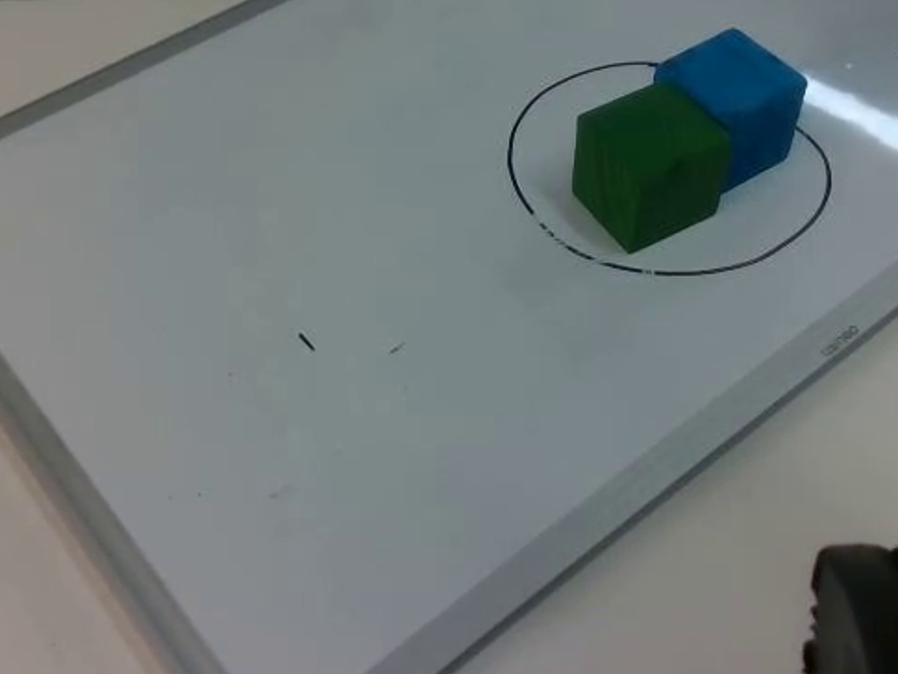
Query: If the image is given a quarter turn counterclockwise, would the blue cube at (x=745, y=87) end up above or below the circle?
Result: Above
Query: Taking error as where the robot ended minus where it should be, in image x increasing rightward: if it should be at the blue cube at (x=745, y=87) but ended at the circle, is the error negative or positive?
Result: Negative
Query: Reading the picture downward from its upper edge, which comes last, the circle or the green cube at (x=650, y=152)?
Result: The circle
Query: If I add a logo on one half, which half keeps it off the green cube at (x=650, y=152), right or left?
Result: Left
